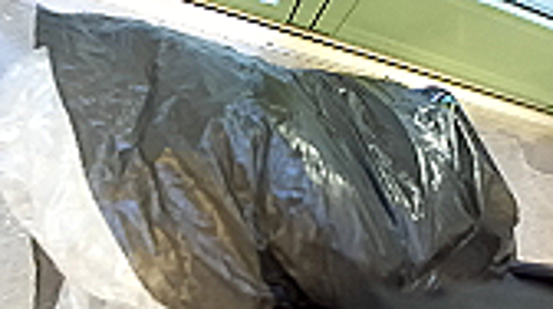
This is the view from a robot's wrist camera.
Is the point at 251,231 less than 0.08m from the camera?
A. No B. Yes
A

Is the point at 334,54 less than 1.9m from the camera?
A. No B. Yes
B

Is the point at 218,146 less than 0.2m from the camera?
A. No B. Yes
B

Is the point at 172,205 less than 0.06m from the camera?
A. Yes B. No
B

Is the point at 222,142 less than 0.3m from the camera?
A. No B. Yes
B

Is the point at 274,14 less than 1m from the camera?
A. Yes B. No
A

